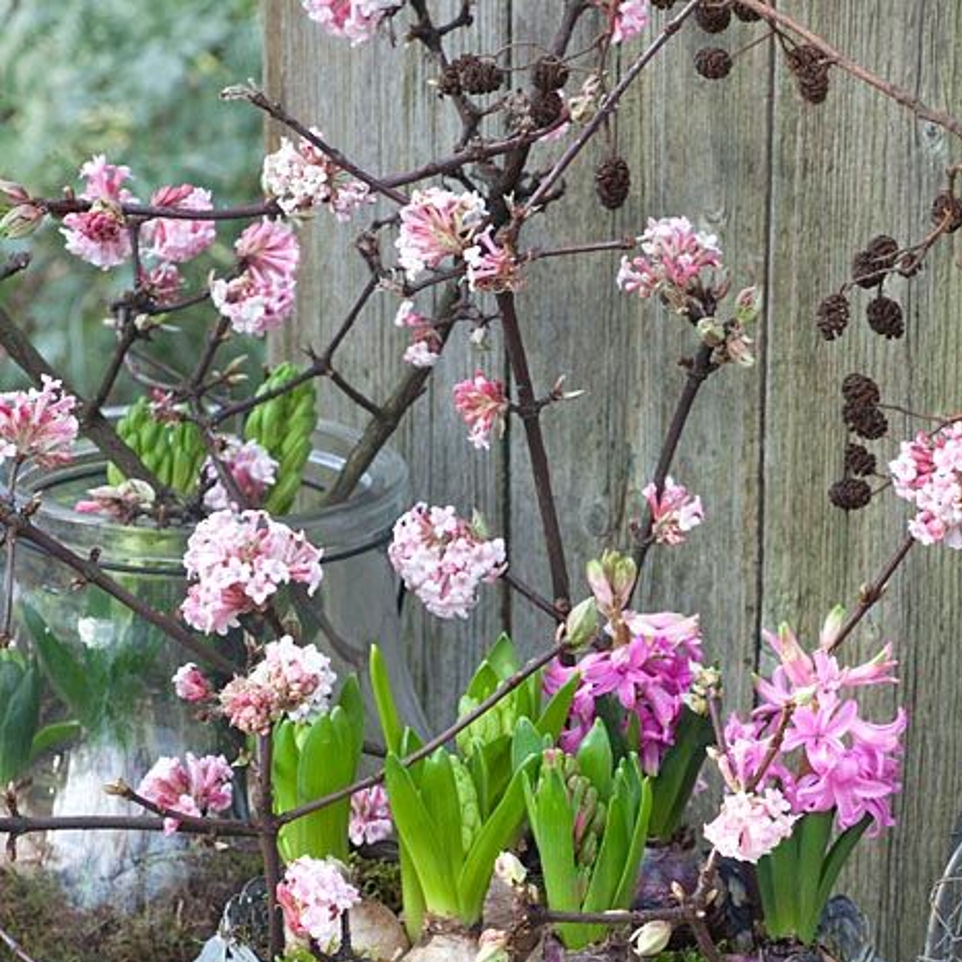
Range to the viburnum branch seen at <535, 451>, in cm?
Around 147.9 centimeters.
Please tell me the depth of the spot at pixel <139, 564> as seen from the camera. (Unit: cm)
I'd estimate 155.3 centimeters.
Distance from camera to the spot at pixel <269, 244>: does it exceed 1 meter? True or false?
True.
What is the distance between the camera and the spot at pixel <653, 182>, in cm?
163.8 centimeters from the camera.
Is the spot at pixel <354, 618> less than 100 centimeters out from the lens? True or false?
False.
